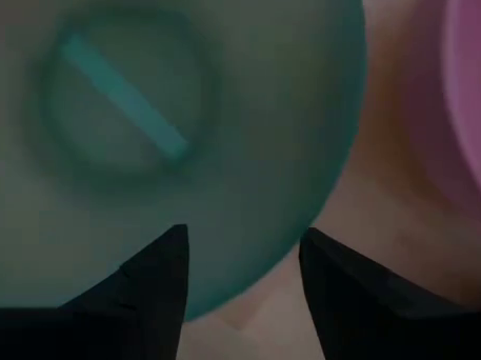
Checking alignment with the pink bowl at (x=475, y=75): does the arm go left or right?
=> right
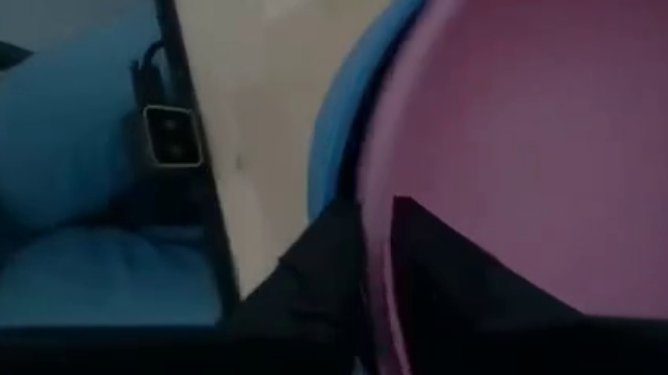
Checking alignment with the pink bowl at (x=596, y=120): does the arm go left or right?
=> right
